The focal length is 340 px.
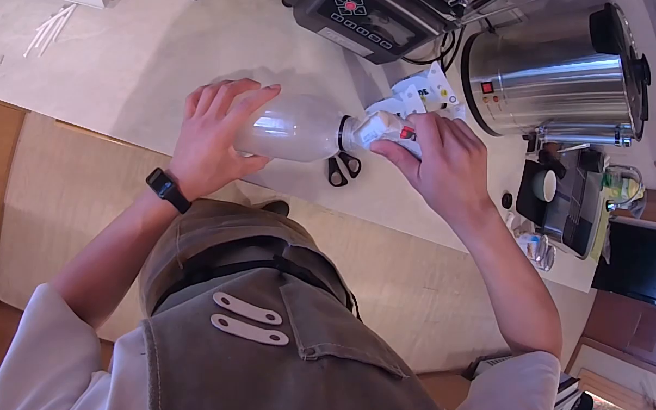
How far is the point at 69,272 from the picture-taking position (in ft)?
0.89

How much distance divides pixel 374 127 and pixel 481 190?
141 mm

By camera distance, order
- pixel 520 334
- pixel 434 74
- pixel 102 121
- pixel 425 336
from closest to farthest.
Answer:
1. pixel 520 334
2. pixel 102 121
3. pixel 434 74
4. pixel 425 336

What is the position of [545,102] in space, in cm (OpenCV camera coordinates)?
(45.7, -19.7, 55.9)

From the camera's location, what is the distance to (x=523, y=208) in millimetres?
869

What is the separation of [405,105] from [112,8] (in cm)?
49.2

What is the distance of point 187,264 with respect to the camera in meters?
0.39

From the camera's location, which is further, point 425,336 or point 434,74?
point 425,336

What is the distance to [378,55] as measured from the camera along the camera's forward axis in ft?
1.65

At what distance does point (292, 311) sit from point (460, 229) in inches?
7.92

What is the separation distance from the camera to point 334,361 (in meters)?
0.24

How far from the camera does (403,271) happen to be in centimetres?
186.5

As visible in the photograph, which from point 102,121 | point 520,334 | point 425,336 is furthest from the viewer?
point 425,336

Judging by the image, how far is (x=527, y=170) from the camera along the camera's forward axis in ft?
2.78

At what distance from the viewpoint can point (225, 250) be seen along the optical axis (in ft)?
1.36

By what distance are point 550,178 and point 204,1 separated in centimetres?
95.6

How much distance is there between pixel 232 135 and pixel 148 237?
15.8 cm

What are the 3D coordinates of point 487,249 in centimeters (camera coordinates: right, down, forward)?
(18.2, 5.1, 34.6)

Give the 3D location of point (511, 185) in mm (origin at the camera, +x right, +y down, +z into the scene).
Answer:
(517, -48, 830)

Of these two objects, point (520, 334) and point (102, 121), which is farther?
point (102, 121)

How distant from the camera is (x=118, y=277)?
318 millimetres

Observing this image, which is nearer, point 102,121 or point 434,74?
point 102,121

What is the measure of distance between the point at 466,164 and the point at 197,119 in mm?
308
